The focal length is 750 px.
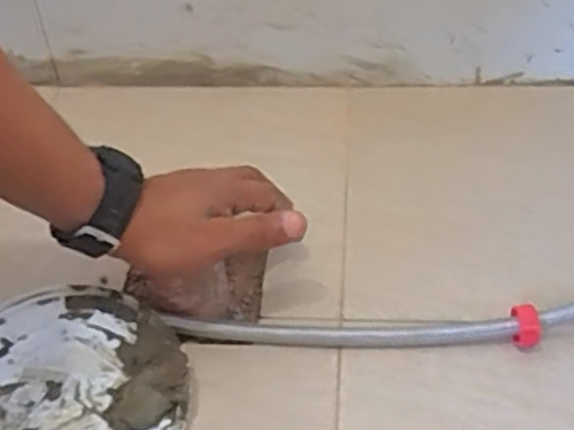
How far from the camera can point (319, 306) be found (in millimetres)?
548

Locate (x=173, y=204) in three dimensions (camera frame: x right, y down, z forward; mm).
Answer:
(-71, -7, 477)

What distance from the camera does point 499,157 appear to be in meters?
0.67

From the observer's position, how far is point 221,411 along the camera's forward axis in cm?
48.3

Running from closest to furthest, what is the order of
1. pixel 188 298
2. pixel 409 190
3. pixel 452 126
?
pixel 188 298 → pixel 409 190 → pixel 452 126

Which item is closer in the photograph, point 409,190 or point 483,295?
point 483,295

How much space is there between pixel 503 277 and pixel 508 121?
0.22 metres

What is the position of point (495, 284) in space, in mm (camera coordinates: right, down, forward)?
(153, 51, 551)

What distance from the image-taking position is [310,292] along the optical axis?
1.827ft

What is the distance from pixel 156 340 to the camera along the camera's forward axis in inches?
19.98

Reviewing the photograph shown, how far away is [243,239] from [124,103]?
1.053 ft

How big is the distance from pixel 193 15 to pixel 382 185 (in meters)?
0.26

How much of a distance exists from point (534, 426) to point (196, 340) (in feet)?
0.75

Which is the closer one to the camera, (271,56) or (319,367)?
(319,367)

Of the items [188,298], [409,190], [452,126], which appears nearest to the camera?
[188,298]

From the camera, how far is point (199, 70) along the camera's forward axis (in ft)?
2.52

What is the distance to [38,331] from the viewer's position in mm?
522

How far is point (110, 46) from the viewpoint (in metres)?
0.76

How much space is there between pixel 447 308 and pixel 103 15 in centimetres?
44.7

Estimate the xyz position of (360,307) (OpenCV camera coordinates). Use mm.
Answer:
(53, 67, 544)

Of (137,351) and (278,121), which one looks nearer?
(137,351)

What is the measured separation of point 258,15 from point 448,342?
1.259 feet

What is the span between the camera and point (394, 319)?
0.53 metres
